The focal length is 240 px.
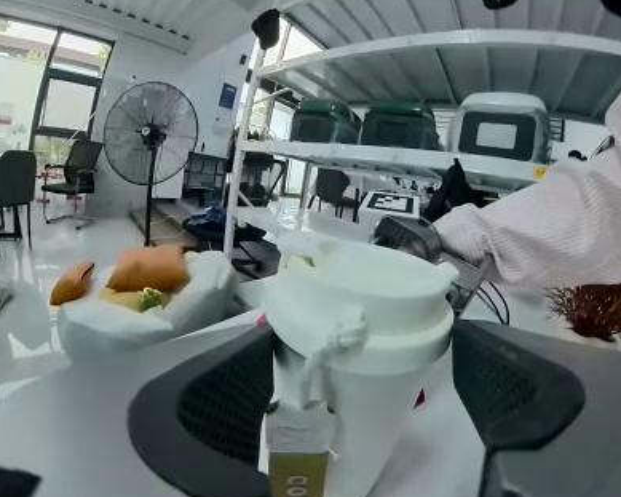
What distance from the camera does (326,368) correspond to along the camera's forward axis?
8.0 centimetres

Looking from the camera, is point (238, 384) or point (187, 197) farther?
point (187, 197)

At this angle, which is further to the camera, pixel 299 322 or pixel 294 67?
pixel 294 67

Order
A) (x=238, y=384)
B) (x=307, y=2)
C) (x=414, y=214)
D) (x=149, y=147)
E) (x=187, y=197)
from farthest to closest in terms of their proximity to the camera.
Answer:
(x=187, y=197), (x=149, y=147), (x=307, y=2), (x=414, y=214), (x=238, y=384)

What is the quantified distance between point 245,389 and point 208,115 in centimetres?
486.6

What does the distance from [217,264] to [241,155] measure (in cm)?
58.7

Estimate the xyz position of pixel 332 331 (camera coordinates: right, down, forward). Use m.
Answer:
(0.007, 0.026, 0.076)

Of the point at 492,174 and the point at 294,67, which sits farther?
the point at 294,67

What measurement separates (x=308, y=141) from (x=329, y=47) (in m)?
1.003

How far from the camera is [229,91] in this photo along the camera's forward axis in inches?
158.61

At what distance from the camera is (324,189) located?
259.2 centimetres

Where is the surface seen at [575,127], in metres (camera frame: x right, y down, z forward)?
(6.404, -2.789, 3.204)

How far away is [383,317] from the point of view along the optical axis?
7.4 centimetres

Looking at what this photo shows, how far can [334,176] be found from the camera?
8.127ft

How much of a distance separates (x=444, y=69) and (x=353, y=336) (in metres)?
1.105

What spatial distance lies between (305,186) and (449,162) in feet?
4.015

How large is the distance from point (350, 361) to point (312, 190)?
2824 mm

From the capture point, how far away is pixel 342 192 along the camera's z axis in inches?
97.84

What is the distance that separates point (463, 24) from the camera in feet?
2.464

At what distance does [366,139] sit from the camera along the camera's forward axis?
86.0cm

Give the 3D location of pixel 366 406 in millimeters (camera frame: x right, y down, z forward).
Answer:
(19, 62, 86)

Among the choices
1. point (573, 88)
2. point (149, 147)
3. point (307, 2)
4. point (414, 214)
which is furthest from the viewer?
point (149, 147)

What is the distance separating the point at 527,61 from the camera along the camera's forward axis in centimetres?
45.3
